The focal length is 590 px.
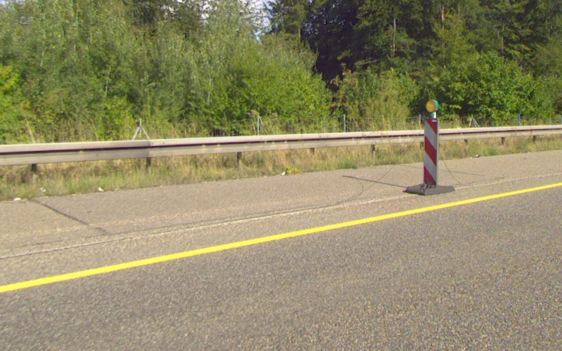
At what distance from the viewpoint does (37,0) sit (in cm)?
2352

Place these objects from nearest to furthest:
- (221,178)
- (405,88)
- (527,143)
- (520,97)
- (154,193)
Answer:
(154,193) < (221,178) < (527,143) < (405,88) < (520,97)

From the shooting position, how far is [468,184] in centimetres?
1028

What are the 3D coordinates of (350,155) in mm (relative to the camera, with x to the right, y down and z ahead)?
(1545, -418, 13024)

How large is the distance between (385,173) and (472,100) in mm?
20388

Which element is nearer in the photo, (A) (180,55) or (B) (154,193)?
(B) (154,193)

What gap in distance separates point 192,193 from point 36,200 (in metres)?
2.20

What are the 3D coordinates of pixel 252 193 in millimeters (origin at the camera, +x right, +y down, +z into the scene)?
(-425, 261, 9161)

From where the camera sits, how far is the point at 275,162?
12639 millimetres

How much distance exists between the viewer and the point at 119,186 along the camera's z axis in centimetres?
987

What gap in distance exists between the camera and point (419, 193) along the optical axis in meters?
9.27

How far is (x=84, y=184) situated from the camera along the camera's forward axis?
9.53 meters

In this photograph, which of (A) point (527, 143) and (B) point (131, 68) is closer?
(A) point (527, 143)

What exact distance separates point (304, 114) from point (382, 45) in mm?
57715

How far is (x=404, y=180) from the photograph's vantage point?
10.5 metres

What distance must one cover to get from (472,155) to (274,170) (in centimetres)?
652

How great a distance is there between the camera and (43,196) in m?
8.84

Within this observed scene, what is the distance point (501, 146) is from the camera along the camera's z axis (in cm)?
1705

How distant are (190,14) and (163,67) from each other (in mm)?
28549

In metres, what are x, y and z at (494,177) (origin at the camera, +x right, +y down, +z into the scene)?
(4.10, 0.03, 11.26)

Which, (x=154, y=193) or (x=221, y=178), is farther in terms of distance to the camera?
(x=221, y=178)

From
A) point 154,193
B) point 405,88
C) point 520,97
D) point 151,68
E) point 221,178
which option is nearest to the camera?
point 154,193

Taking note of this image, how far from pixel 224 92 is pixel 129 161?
9.08 m
